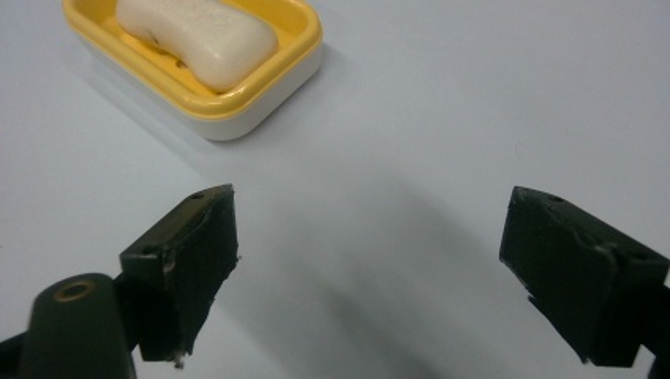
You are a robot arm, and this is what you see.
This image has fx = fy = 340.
distance camera to the point at [229, 321] (centimetres):
15.5
the point at [473, 177] camera distance (centimetres):
19.4
measured depth of the point at [350, 356] (centimetres):
15.1
range to the point at [533, 155] (centimetres):
20.3
dist the point at [229, 321] to the point at [395, 19] (centimetres):
22.6
distance from the point at [599, 149] to the point at [473, 177] (centimetres):
8.6
the point at [395, 19] rearward offset from the point at [599, 149] (centimetres):
4.1
